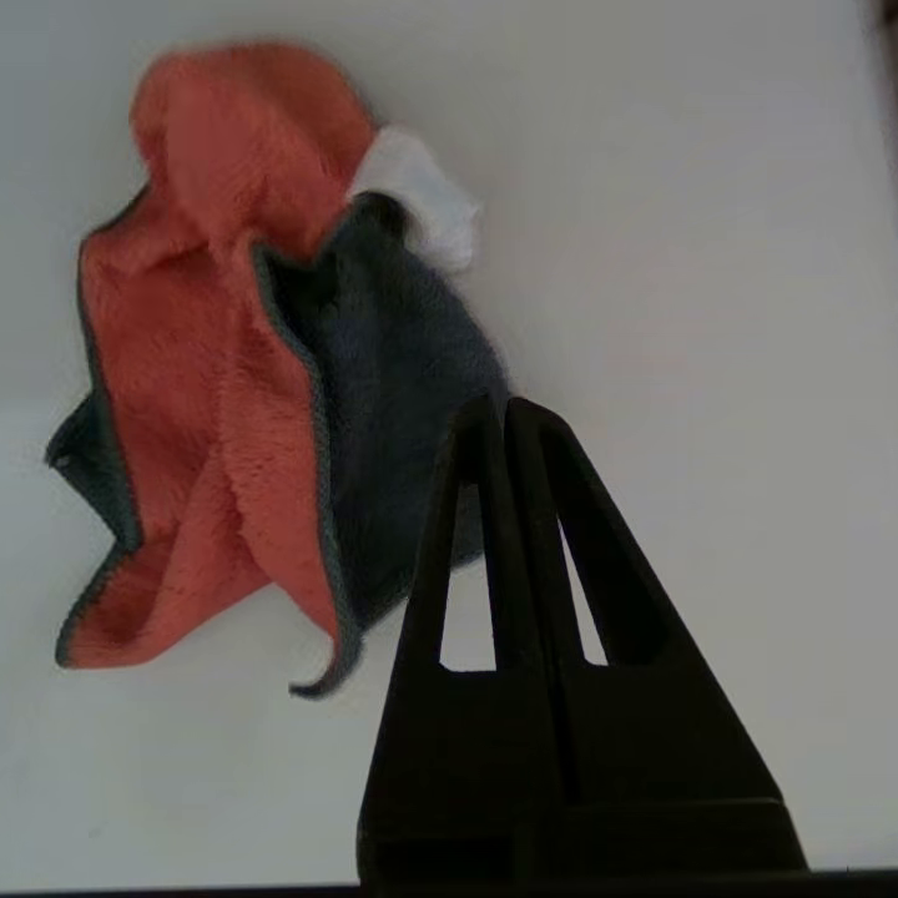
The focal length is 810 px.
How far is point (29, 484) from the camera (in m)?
0.245
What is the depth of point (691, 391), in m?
0.260
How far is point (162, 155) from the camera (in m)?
0.230
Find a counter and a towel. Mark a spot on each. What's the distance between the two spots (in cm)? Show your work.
Counter: pixel (711, 373), depth ≈ 26.1 cm
Towel: pixel (235, 373), depth ≈ 22.2 cm
Difference in the image plane ≈ 14.4 cm
Depth difference = 26.1 − 22.2 = 3.9 cm
Straight-line distance = √(difference in the image plane² + depth difference²) = √(14.4² + 3.9²) = 14.9 cm
